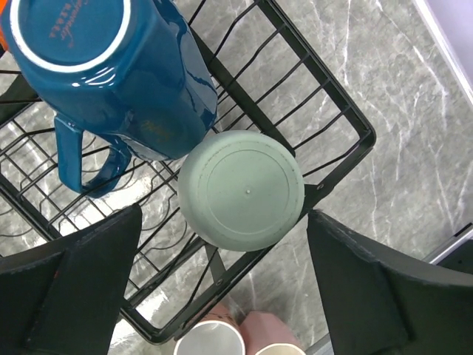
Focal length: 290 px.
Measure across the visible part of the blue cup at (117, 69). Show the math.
True size ≈ 7.4 cm
Opposite edges: (45, 101), (193, 36)
Size in the image = √((193 - 45)² + (101 - 36)²) = 162 px
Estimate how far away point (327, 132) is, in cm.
45.7
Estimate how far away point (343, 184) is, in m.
0.461
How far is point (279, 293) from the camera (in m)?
0.445
